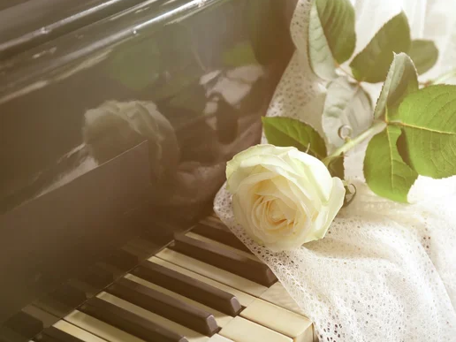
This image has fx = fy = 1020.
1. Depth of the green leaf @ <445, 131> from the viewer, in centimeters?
71.1 centimeters from the camera.
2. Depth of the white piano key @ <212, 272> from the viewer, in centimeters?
70.2 centimeters from the camera.
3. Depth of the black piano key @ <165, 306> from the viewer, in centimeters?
66.7 centimeters from the camera.
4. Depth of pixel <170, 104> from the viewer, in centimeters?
69.8 centimeters from the camera.
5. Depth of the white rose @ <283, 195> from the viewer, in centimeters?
66.9 centimeters from the camera.
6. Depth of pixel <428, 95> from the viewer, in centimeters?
71.6 centimeters from the camera.
